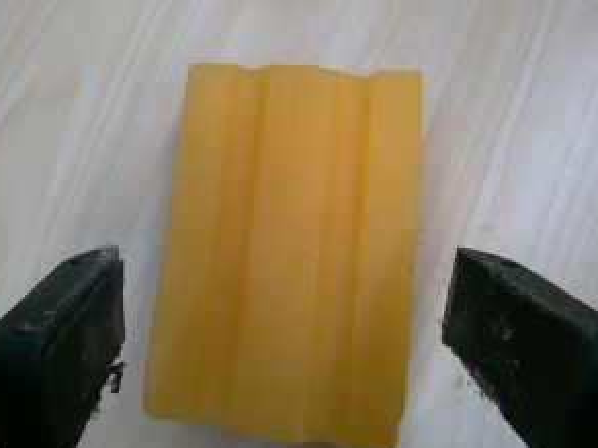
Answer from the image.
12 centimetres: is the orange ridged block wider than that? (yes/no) No
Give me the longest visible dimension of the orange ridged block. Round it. 11 centimetres
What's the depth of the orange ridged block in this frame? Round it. 12 centimetres
